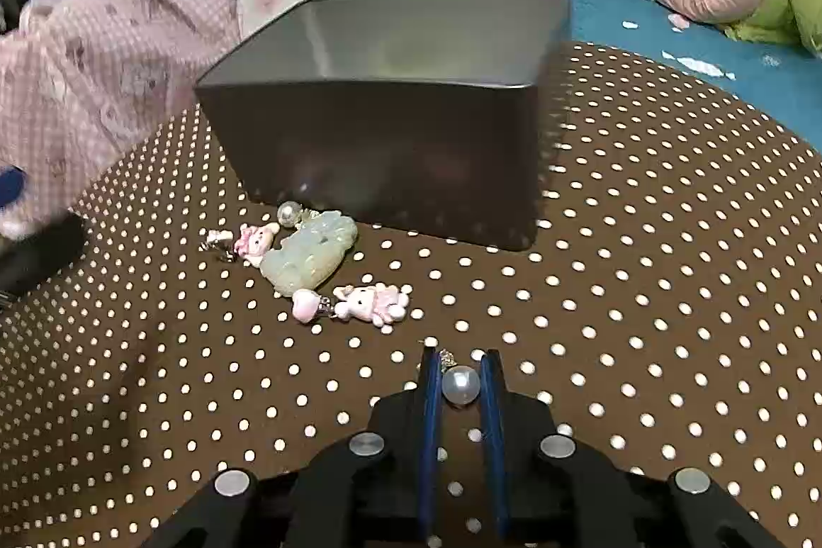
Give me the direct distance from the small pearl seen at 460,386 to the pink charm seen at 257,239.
Just about 110 mm.
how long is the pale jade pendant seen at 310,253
Maybe 41 mm.
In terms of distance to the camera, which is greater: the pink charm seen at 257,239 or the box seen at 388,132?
The pink charm is further.
